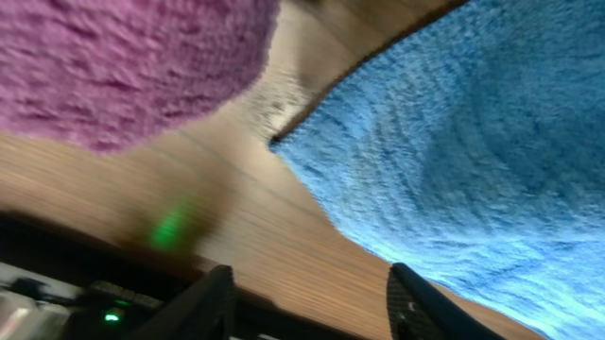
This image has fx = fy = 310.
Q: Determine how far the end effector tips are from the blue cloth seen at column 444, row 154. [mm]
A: approx. 65 mm
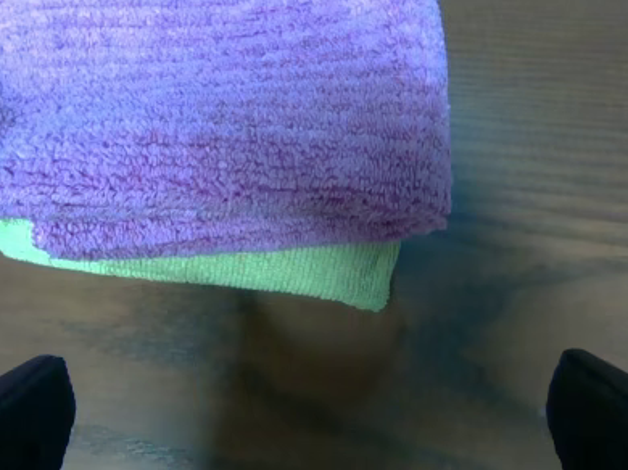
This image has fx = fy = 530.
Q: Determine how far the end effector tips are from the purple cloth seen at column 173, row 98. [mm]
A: approx. 89 mm
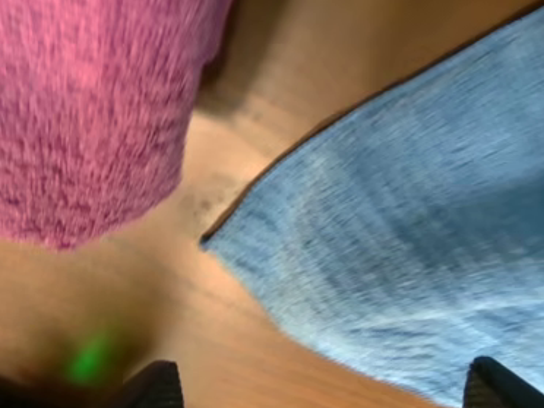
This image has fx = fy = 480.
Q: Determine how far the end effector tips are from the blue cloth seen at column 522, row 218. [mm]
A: approx. 121 mm
